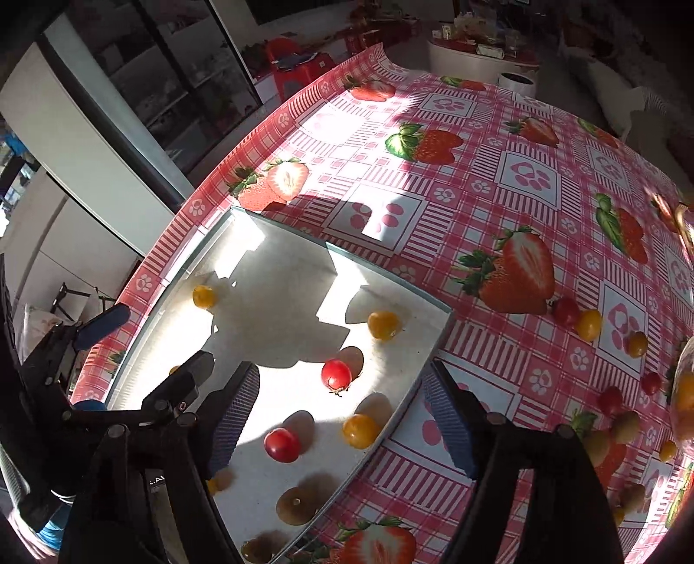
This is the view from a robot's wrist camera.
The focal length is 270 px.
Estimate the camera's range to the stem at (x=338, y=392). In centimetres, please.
I'd estimate 17 centimetres.
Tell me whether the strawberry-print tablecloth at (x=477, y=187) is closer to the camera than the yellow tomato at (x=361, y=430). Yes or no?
No.
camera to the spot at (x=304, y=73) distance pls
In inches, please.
Around 52 inches.
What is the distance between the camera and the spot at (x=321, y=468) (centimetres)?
Depth: 15 centimetres.
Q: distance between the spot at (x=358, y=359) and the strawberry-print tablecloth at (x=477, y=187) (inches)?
8 inches
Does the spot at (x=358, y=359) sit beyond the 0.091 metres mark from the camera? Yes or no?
Yes.
